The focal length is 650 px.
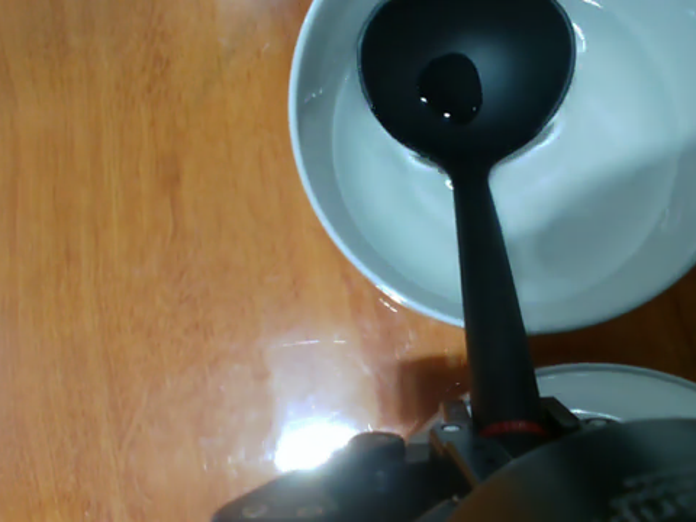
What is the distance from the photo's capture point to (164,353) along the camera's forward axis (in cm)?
33.1

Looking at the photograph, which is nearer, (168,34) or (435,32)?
(435,32)

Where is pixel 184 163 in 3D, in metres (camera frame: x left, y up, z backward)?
(0.083, 0.050, -0.343)

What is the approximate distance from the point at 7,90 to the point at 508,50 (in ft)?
0.846

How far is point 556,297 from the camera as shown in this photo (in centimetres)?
27.9

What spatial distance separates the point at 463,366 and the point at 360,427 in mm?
58

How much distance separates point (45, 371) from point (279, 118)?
0.563ft

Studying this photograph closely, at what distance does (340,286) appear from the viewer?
0.328 m

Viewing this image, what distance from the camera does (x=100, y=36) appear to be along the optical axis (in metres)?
0.356

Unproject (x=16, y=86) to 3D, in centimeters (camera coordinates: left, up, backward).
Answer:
(17.3, 9.1, -35.6)

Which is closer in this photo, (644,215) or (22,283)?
(644,215)

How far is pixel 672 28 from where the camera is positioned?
0.934 feet

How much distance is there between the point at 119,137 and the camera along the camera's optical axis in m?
0.348

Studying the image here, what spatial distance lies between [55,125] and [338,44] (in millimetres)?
167

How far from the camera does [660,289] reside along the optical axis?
0.791ft

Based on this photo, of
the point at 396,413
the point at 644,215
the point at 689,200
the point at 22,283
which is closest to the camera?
the point at 689,200

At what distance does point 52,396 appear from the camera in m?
0.333

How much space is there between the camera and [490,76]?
286 mm

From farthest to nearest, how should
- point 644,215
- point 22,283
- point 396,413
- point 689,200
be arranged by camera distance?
1. point 22,283
2. point 396,413
3. point 644,215
4. point 689,200

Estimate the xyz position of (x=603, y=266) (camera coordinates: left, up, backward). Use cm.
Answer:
(-11.5, -0.2, -29.0)

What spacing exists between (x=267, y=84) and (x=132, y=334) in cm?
14.4

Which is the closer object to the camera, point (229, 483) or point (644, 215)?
point (644, 215)

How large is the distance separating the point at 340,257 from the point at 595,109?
143 mm
